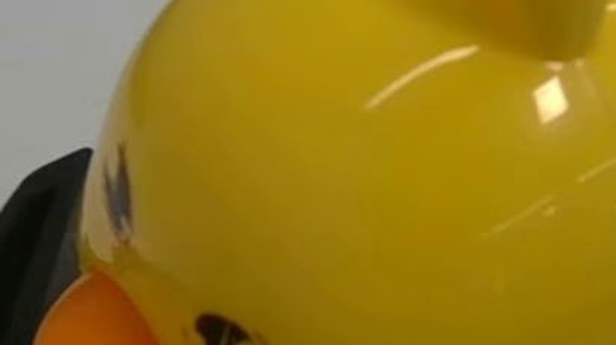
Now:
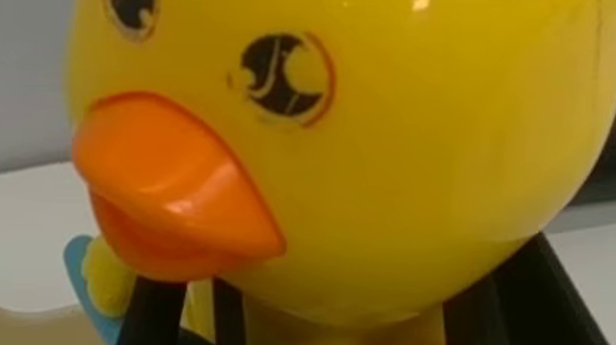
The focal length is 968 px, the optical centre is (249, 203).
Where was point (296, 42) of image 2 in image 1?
moved
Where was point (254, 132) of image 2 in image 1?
moved
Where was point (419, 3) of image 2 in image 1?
moved
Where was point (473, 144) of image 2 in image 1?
moved
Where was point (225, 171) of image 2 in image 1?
moved
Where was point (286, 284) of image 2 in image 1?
on the gripper
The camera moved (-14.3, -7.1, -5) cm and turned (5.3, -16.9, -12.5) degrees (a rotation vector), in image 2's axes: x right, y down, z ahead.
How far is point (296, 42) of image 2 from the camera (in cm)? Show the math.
Match in image 1: it moved, so can't triangulate
Estimated depth ≈ 8.2 cm
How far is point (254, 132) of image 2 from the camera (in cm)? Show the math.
Match in image 1: it moved, so can't triangulate
Estimated depth ≈ 8.6 cm
